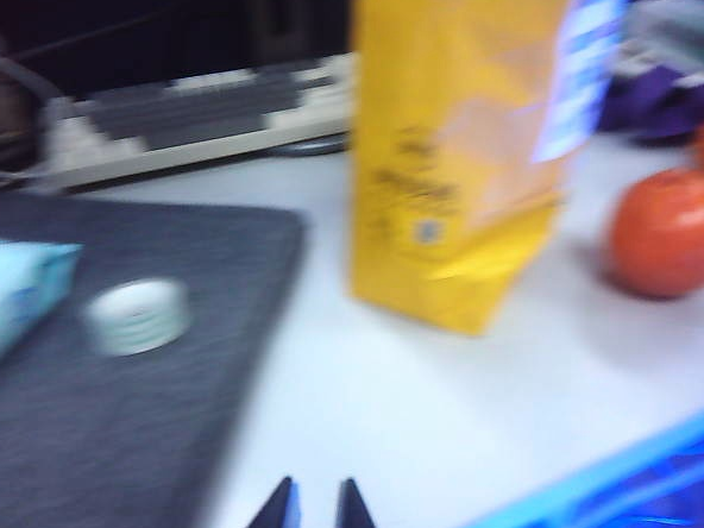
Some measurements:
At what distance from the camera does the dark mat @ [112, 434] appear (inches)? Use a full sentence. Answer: From the lens, the dark mat @ [112, 434] is about 9.7 in away.
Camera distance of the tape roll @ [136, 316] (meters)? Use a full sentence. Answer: From the viewpoint of this photo, the tape roll @ [136, 316] is 0.292 m away.
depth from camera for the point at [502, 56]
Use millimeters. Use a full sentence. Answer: The point at [502, 56] is at a depth of 230 mm.
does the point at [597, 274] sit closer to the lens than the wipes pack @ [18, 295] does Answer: no
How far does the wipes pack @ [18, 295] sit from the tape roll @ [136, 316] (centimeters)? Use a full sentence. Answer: The distance separating the tape roll @ [136, 316] and the wipes pack @ [18, 295] is roughly 6.4 cm.
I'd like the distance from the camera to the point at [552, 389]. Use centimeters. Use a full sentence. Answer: The point at [552, 389] sits 28.6 cm from the camera.
